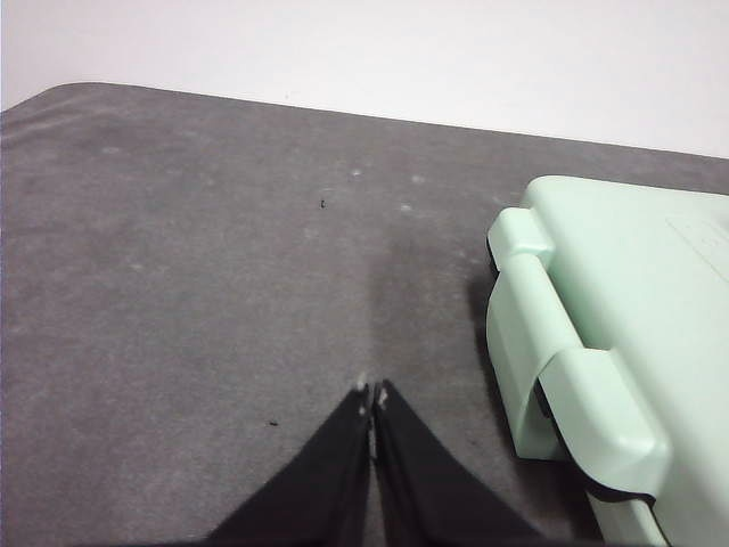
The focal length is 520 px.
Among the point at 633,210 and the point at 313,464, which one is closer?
the point at 313,464

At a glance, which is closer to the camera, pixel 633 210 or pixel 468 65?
pixel 633 210

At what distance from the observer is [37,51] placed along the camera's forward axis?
63.9cm

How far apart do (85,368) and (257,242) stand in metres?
0.155

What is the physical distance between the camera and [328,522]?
2.82 inches

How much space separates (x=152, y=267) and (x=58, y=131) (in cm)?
27.4

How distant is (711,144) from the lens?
718mm

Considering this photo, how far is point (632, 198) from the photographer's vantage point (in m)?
0.319

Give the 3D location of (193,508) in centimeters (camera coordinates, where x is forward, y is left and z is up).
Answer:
(21.4, 7.4, -9.7)

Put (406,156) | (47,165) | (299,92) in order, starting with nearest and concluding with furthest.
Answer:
(47,165), (406,156), (299,92)

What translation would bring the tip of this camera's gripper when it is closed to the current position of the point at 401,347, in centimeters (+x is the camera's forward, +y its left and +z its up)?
(18.9, -1.6, -1.5)

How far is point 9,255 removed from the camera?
1.115 feet

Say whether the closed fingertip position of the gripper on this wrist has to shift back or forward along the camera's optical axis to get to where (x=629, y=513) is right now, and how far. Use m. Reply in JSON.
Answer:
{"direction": "forward", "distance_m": 0.058}

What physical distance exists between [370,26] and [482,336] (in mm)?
459

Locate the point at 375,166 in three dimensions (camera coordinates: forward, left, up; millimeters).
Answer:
(543, -2, 112)

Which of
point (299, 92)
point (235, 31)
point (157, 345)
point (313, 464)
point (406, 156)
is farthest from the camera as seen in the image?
point (299, 92)

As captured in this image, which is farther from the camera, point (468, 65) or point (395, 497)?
point (468, 65)

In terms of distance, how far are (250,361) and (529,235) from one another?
0.169 metres

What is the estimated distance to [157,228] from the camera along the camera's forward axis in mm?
390

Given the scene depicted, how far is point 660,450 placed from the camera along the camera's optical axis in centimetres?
17.0

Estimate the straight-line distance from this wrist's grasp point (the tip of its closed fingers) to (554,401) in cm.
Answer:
10.6

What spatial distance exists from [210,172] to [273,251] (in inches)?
5.80

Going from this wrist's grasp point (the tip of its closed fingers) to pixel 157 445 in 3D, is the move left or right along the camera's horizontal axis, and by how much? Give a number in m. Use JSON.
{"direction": "left", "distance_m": 0.099}

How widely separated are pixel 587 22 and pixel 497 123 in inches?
6.06

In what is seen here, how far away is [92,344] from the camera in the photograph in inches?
11.15

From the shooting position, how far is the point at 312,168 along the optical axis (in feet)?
1.704

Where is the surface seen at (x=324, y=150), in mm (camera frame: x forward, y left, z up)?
(563, 53, 134)
